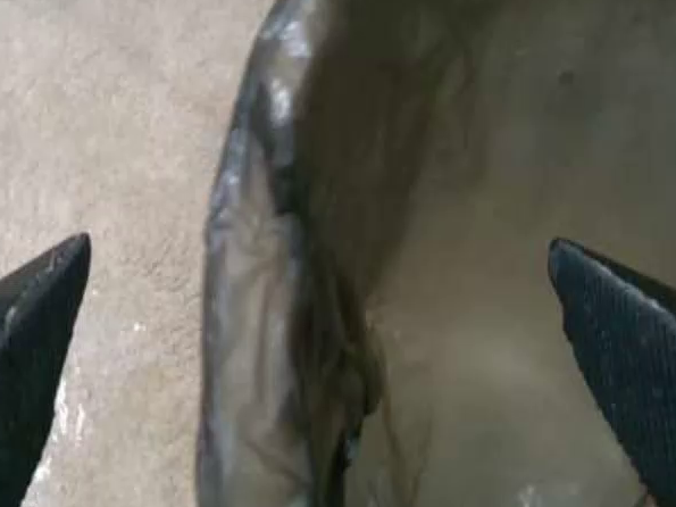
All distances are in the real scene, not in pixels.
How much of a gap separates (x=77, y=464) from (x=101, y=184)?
0.458 feet

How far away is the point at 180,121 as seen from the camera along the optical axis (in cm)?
38.6

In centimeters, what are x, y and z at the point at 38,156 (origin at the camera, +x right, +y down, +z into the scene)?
(-20.6, -5.0, 36.3)

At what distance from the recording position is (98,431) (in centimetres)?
30.7

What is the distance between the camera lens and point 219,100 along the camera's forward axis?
0.396m

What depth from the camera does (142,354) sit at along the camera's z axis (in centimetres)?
32.6

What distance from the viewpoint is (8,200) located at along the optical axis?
349mm

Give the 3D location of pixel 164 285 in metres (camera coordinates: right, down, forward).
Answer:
(-0.109, 0.016, 0.343)

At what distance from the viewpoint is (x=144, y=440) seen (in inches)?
12.17

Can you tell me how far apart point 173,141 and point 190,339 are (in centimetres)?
11.1

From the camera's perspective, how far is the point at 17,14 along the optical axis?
0.401m

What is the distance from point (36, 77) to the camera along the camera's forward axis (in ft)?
1.257

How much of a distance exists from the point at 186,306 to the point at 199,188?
0.065m

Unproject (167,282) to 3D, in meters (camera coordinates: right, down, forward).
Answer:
(-0.107, 0.014, 0.344)

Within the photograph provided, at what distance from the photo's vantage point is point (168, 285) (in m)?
0.343

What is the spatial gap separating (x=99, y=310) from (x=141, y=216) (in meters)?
0.055
